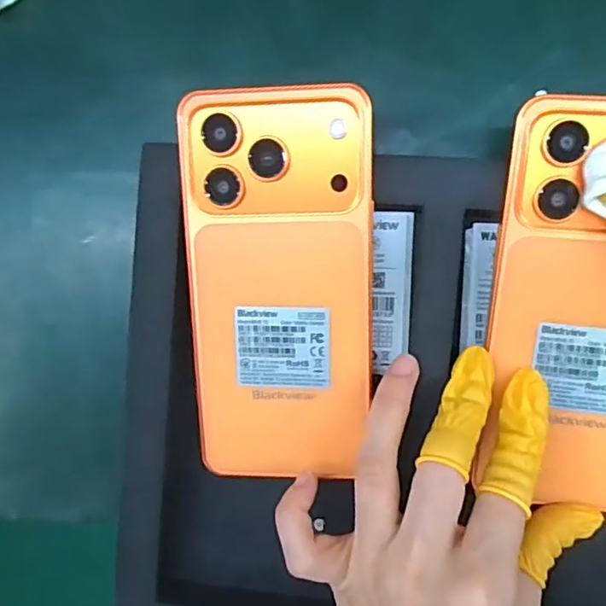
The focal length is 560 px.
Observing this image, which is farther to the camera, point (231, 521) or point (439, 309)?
point (231, 521)

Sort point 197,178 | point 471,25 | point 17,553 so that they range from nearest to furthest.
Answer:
point 197,178 < point 471,25 < point 17,553

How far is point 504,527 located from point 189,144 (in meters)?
0.185

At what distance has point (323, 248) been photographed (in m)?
0.227

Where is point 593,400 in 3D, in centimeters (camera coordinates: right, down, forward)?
(11.8, 4.0, 22.7)

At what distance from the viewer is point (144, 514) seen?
0.817 feet

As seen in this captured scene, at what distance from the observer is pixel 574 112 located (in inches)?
7.99

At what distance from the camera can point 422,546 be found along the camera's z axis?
0.196 metres

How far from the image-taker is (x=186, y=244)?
0.236 meters

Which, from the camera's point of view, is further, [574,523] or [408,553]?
[574,523]

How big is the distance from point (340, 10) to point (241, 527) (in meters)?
0.243

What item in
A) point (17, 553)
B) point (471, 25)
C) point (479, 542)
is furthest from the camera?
point (17, 553)

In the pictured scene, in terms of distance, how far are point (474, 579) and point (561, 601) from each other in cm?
8.9

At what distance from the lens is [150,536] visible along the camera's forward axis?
0.819ft

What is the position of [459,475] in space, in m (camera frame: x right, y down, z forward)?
(0.056, 0.062, 0.201)

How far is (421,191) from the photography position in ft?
0.754

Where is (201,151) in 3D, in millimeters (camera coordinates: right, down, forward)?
(-40, -60, 222)

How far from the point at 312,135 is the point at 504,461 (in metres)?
0.143

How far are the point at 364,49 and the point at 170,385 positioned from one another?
17.5 cm

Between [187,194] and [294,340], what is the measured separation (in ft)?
0.245

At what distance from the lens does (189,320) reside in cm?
24.2

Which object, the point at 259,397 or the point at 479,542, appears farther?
the point at 259,397

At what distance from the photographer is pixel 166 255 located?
0.241m
